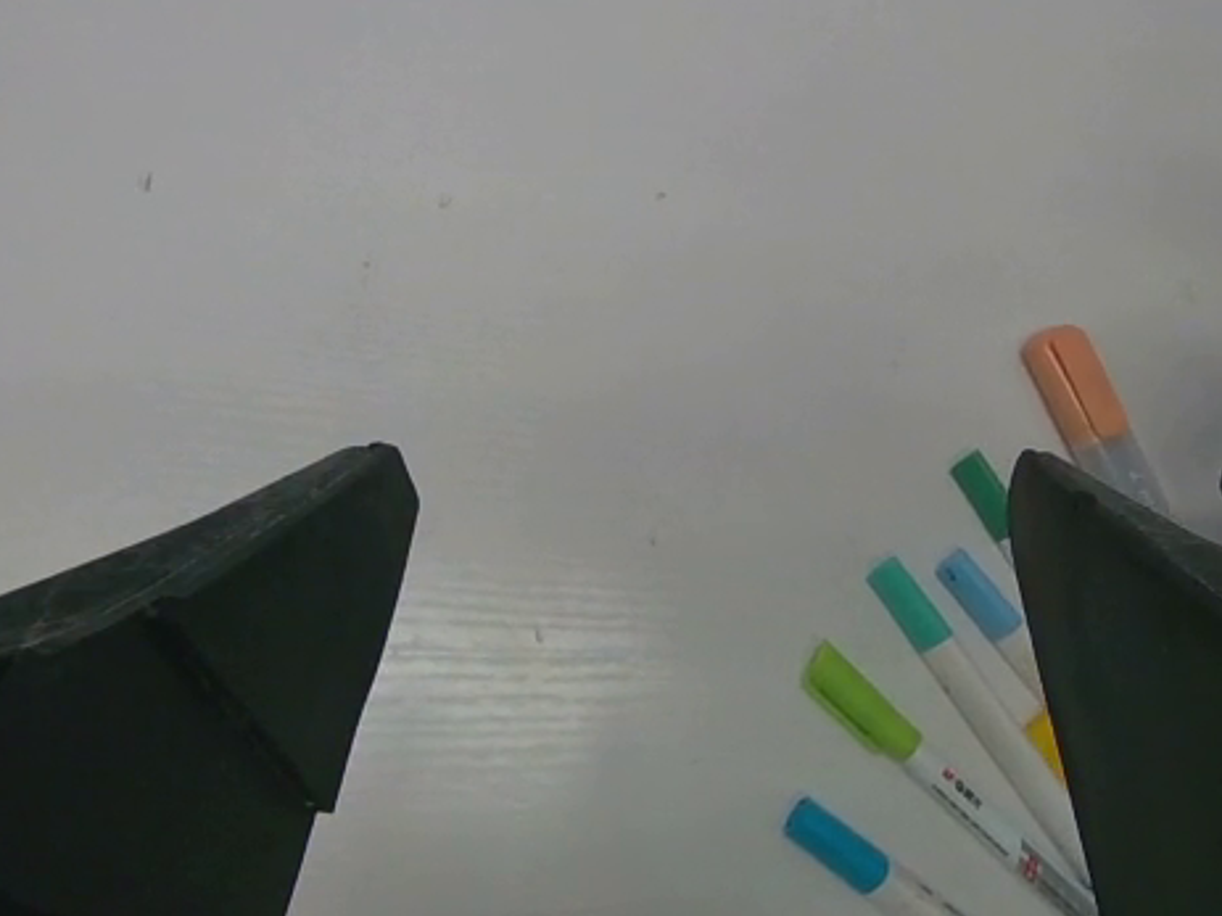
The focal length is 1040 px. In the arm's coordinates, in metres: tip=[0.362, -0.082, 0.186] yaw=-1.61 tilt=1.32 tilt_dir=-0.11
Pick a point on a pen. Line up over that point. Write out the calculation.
Pen: pixel (835, 682)
Going straight down, the gripper lands at: (567, 646)
Error right in the image ≈ 0.081 m
Error up in the image ≈ -0.007 m
Image right, in the arm's axes = (cos(yaw), sin(yaw)) = (cos(-1.61), sin(-1.61)) = (-0.039, -0.999)
Image up, in the arm's axes = (-sin(yaw), cos(yaw)) = (0.999, -0.039)
Move = error right × image right + error up × image up = 0.081 × (-0.039, -0.999) + (-0.007) × (0.999, -0.039) = (-0.010, -0.081) m
New position = tip + move = (0.362, -0.082) + (-0.010, -0.081) = (0.352, -0.163) m
Distance to move = √((-0.010)² + (-0.081)²) = 0.082 m
Lined up already (within 0.02 m)? 0.082 ≥ 0.02, so no
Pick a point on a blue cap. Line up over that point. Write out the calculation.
Blue cap: pixel (816, 832)
Going straight down, the gripper lands at: (567, 646)
Error right in the image ≈ 0.075 m
Error up in the image ≈ -0.049 m
Image right, in the arm's axes = (cos(yaw), sin(yaw)) = (cos(-1.61), sin(-1.61)) = (-0.039, -0.999)
Image up, in the arm's axes = (-sin(yaw), cos(yaw)) = (0.999, -0.039)
Move = error right × image right + error up × image up = 0.075 × (-0.039, -0.999) + (-0.049) × (0.999, -0.039) = (-0.052, -0.073) m
New position = tip + move = (0.362, -0.082) + (-0.052, -0.073) = (0.310, -0.155) m
Distance to move = √((-0.052)² + (-0.073)²) = 0.090 m
Lined up already (within 0.02 m)? 0.090 ≥ 0.02, so no
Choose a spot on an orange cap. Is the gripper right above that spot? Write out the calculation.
Orange cap: pixel (1070, 373)
Going straight down, the gripper lands at: (567, 646)
Error right in the image ≈ 0.172 m
Error up in the image ≈ 0.104 m
Image right, in the arm's axes = (cos(yaw), sin(yaw)) = (cos(-1.61), sin(-1.61)) = (-0.039, -0.999)
Image up, in the arm's axes = (-sin(yaw), cos(yaw)) = (0.999, -0.039)
Move = error right × image right + error up × image up = 0.172 × (-0.039, -0.999) + 0.104 × (0.999, -0.039) = (0.097, -0.176) m
New position = tip + move = (0.362, -0.082) + (0.097, -0.176) = (0.459, -0.258) m
Distance to move = √(0.097² + (-0.176)²) = 0.201 m
Lined up (within 0.02 m)? 0.201 ≥ 0.02, so no
